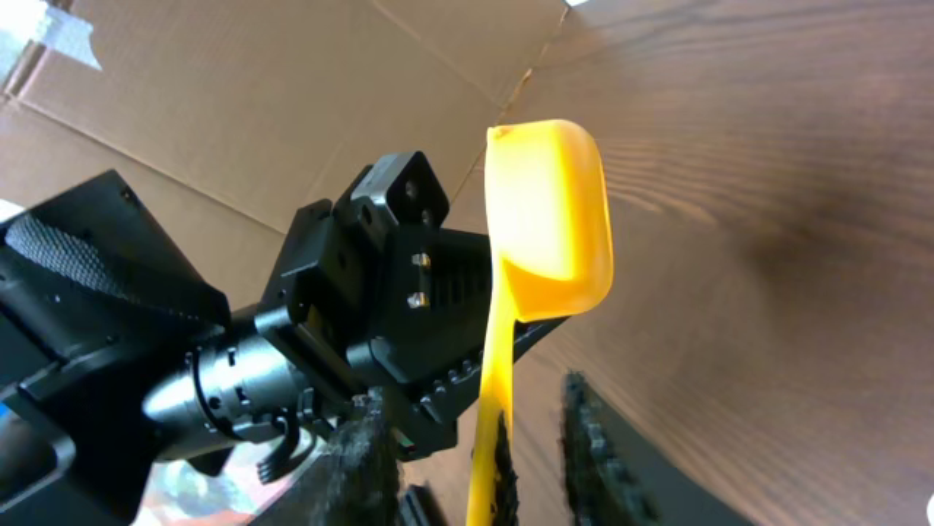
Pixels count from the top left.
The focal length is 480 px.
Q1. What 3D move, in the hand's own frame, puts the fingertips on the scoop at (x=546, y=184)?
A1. You'd move 2.2 cm right, 3.7 cm up and 5.0 cm forward.

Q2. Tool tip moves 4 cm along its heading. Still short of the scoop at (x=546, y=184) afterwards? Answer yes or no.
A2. Yes

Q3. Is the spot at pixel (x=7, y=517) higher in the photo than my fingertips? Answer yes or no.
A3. No.

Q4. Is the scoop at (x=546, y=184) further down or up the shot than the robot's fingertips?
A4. In the shot, the scoop at (x=546, y=184) appears further up.

